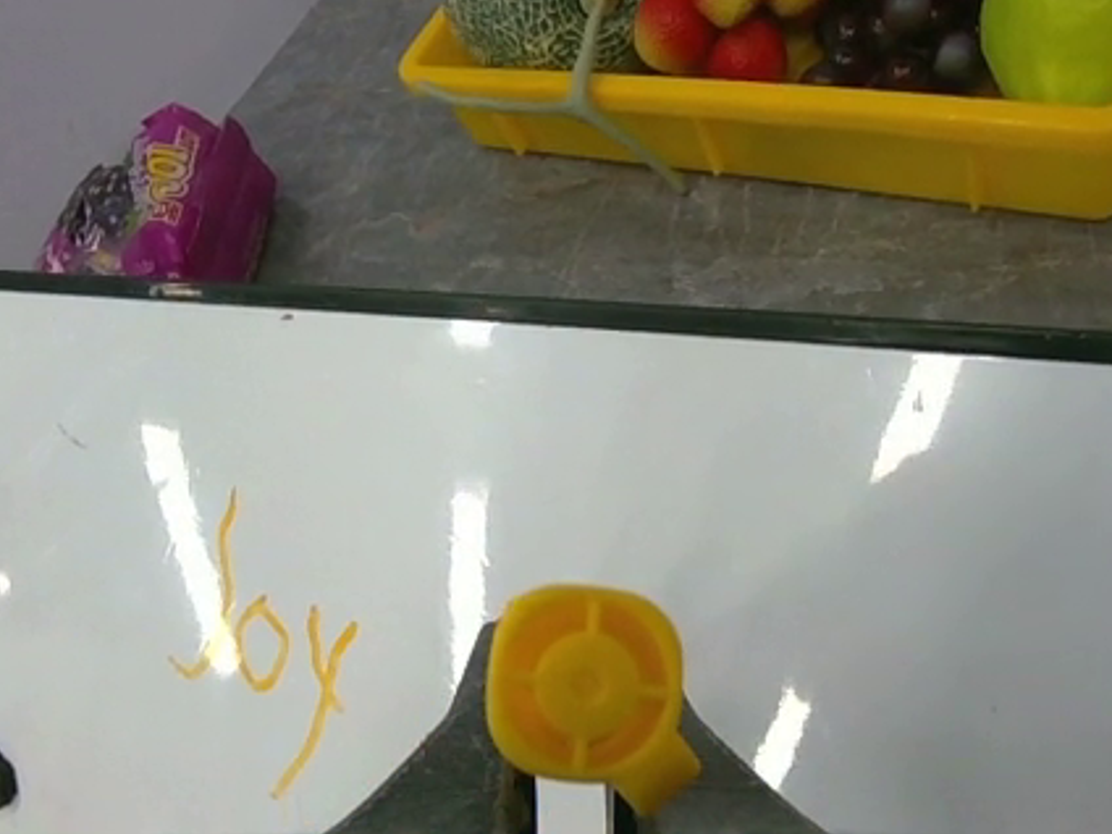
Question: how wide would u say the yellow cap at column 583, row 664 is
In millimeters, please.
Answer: 16

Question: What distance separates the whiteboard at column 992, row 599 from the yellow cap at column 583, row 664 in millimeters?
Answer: 128

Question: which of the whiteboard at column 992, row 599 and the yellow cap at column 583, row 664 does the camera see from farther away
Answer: whiteboard

